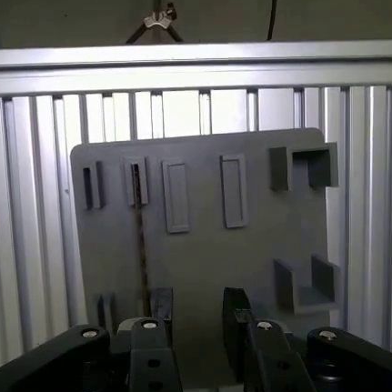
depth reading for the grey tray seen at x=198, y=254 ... 30 cm
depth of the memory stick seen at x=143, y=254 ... 29 cm
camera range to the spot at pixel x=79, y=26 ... 99 cm
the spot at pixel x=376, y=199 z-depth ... 32 cm
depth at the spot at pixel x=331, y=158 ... 27 cm
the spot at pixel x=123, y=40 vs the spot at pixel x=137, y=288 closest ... the spot at pixel x=137, y=288
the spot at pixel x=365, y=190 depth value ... 32 cm
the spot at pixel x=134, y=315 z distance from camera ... 29 cm
